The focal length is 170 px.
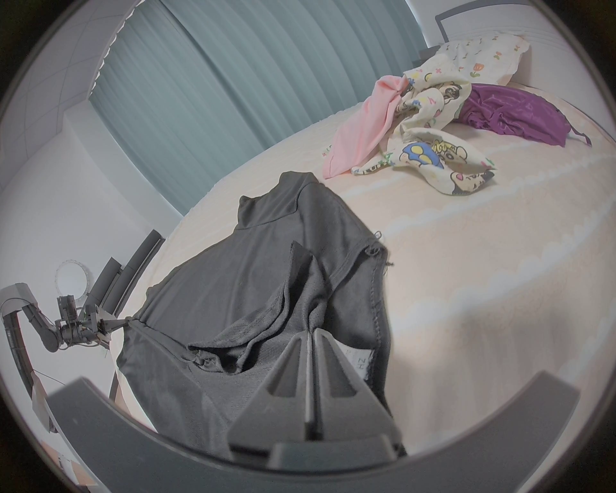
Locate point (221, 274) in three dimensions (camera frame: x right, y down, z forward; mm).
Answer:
(-124, 39, 220)

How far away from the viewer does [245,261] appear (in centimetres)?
20.2

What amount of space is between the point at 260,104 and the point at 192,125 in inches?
30.95

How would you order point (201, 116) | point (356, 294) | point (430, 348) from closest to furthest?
1. point (430, 348)
2. point (356, 294)
3. point (201, 116)

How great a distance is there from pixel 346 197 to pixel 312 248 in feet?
0.285

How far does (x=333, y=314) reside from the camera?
0.113 metres

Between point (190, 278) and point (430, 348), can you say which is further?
point (190, 278)

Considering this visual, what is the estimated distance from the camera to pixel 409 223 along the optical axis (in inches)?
5.18

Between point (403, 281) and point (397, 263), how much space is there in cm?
1.6

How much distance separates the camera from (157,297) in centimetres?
30.9

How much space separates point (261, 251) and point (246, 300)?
0.217 feet

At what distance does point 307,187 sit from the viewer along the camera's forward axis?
20.6 cm

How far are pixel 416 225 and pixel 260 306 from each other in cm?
15.5

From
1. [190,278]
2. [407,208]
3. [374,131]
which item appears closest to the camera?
[407,208]

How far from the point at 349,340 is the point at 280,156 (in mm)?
667

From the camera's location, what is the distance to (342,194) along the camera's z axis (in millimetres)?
205

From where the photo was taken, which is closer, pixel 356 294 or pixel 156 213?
pixel 356 294

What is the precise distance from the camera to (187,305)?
219 millimetres

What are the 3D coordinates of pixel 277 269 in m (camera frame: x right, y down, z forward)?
(-0.031, 0.023, 0.168)

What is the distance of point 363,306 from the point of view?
10.6 cm

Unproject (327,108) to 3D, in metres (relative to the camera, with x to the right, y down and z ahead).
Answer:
(0.162, -1.115, 1.101)

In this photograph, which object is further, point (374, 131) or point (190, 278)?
point (190, 278)

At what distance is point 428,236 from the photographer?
4.53 inches
